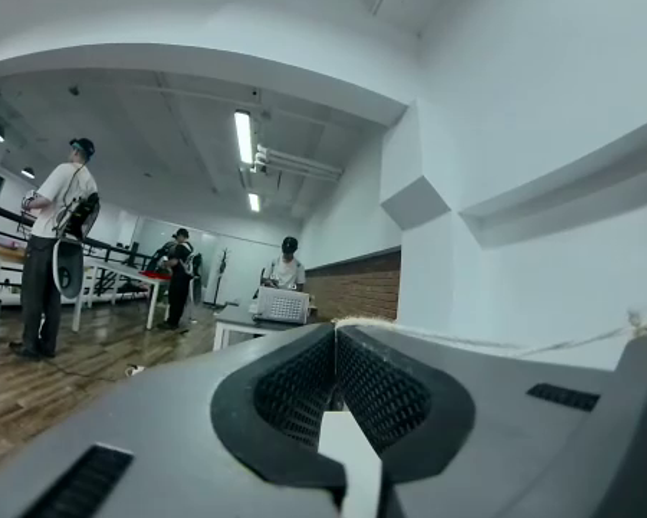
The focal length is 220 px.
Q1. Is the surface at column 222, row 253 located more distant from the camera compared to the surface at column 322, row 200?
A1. yes

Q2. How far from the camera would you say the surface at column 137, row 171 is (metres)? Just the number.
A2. 5.07

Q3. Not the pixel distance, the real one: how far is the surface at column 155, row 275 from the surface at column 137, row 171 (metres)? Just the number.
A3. 4.23

